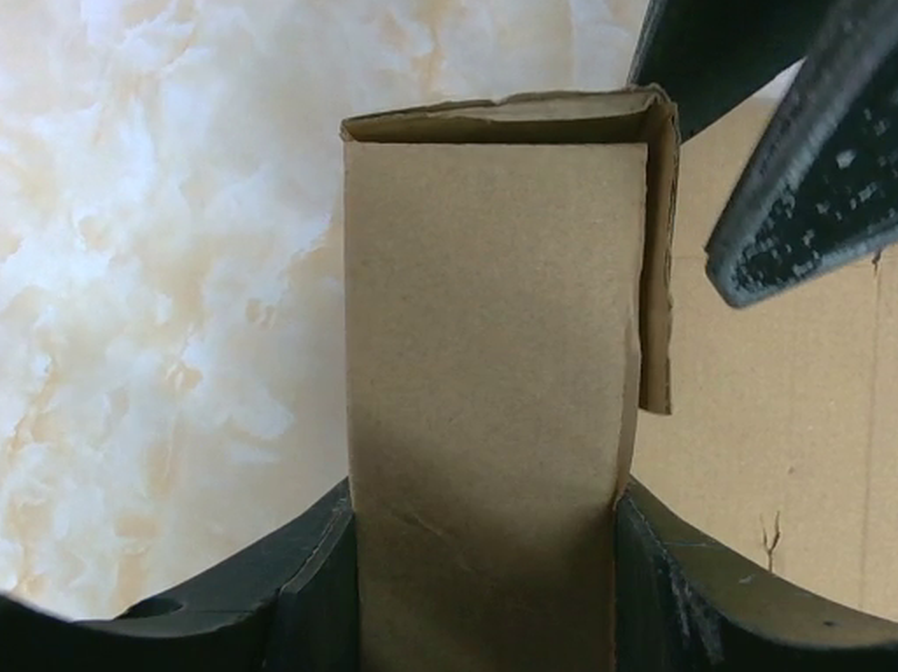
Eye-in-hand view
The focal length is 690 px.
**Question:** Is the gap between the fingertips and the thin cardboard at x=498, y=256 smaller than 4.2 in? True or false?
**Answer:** true

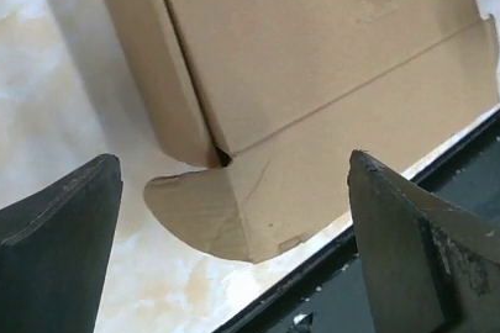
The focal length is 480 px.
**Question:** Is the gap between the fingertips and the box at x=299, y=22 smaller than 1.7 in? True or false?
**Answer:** false

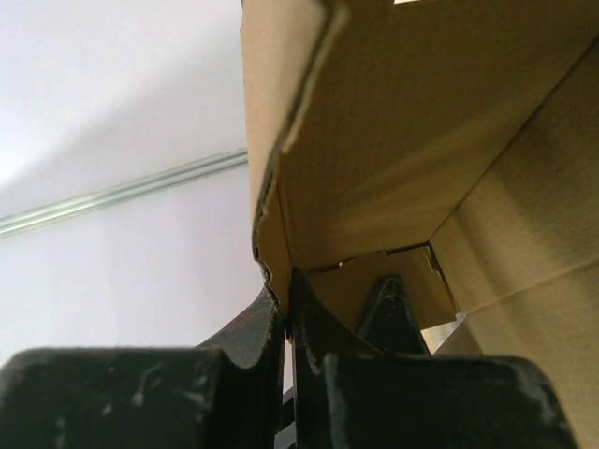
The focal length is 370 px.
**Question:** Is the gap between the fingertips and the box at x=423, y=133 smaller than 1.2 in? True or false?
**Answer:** false

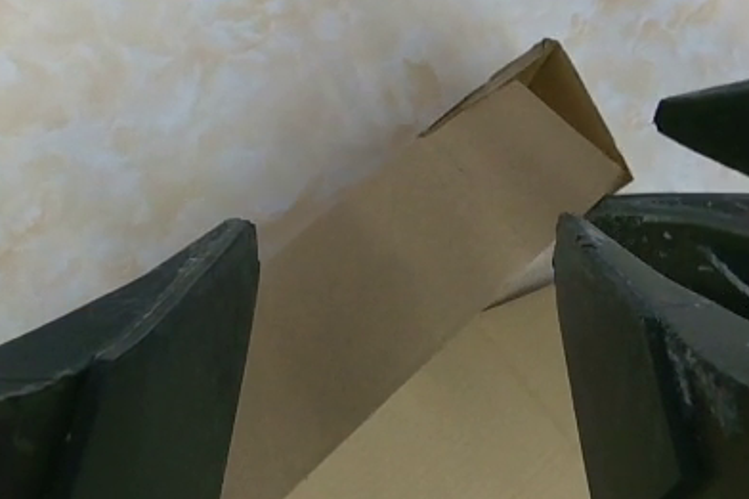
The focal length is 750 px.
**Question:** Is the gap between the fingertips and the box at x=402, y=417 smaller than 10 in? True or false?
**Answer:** true

